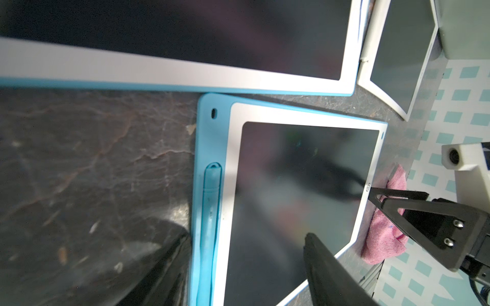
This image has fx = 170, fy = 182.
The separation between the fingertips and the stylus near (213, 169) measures 44 millimetres.
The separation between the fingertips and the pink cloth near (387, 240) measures 374 millimetres.
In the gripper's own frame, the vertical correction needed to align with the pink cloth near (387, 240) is 206 millimetres down.
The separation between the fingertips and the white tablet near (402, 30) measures 281 millimetres.
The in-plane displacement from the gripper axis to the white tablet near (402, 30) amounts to 184 millimetres to the right and 115 millimetres up.
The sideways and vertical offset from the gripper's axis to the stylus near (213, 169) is 18 millimetres to the left and 38 millimetres up.
